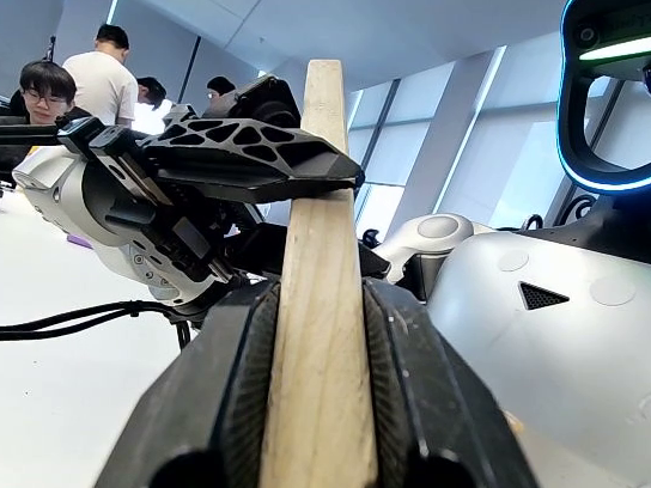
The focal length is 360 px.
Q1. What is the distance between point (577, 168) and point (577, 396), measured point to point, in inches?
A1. Around 5.5 in.

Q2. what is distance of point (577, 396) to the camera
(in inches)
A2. Around 7.1 in.

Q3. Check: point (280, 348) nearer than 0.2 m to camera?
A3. Yes.

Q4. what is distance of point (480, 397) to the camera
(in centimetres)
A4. Around 6.0 cm.

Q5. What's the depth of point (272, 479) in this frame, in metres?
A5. Around 0.064 m.

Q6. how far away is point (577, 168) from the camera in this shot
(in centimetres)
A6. Around 23.2 cm.

